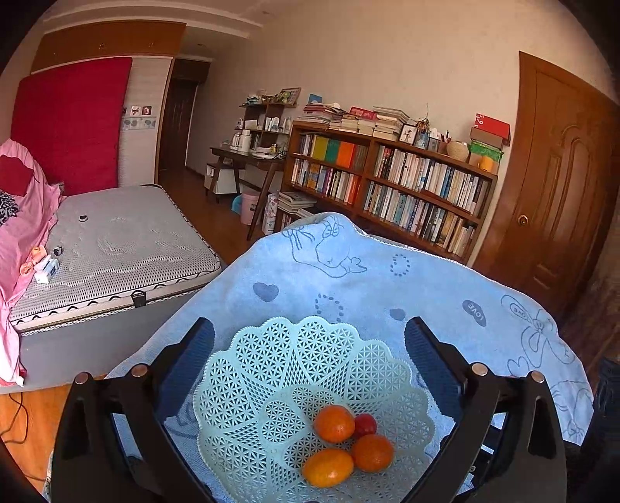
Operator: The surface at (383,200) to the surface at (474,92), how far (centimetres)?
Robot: 101.3
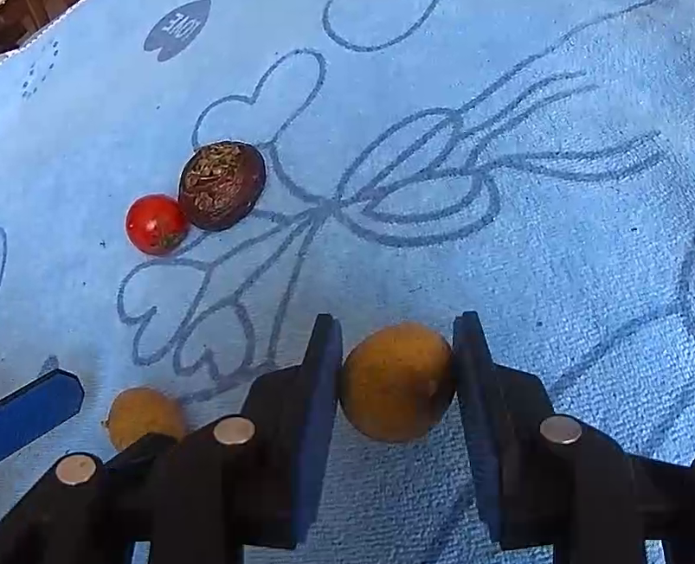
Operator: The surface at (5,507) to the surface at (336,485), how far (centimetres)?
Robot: 16.1
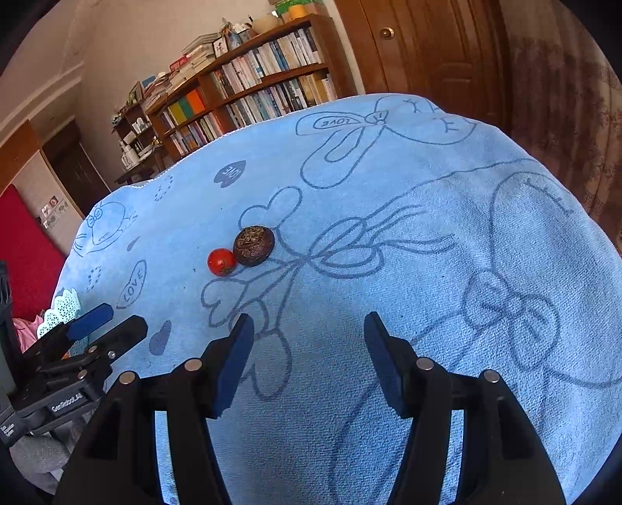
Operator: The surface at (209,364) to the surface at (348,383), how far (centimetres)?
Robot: 8.1
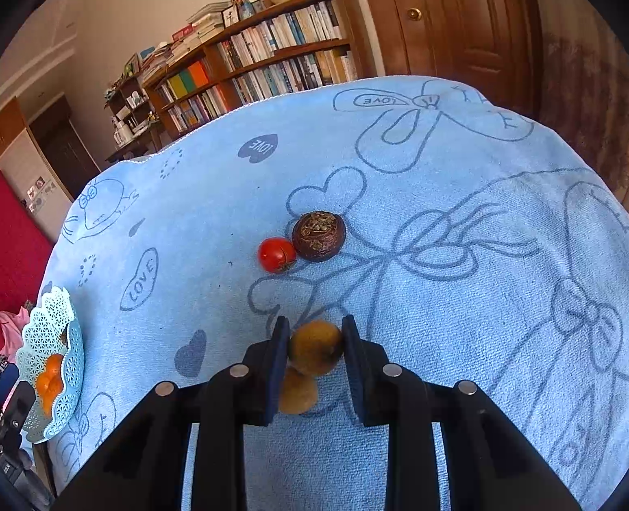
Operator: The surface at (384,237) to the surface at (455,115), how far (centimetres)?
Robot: 22.6
